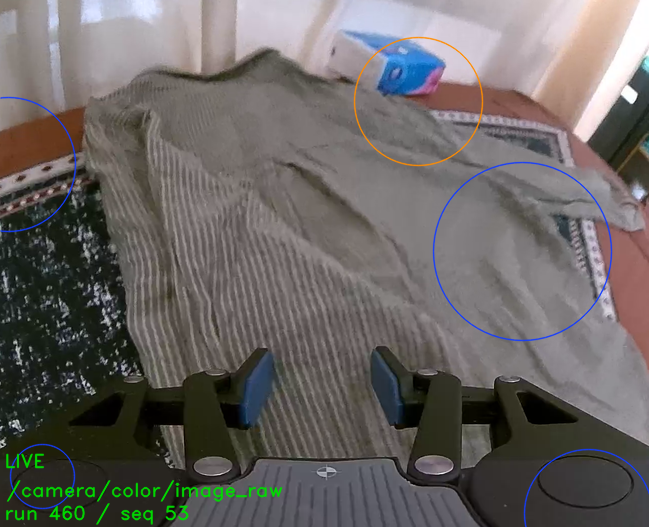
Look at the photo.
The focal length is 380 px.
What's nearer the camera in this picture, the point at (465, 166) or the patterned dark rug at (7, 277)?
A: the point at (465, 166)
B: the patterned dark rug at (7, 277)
B: the patterned dark rug at (7, 277)
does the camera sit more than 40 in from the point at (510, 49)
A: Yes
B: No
B: No
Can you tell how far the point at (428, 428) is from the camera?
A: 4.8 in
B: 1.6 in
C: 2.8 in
C: 2.8 in
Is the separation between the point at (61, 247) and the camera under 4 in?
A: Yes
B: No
B: No
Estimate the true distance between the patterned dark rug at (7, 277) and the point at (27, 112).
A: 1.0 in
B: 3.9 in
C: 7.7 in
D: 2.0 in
C: 7.7 in
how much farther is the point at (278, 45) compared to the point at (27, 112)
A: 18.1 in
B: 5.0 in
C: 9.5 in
B: 5.0 in
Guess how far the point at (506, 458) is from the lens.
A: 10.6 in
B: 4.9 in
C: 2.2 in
C: 2.2 in
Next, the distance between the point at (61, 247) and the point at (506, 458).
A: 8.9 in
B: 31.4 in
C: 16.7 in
A: 8.9 in
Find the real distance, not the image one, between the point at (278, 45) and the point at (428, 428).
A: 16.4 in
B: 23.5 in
A: 16.4 in
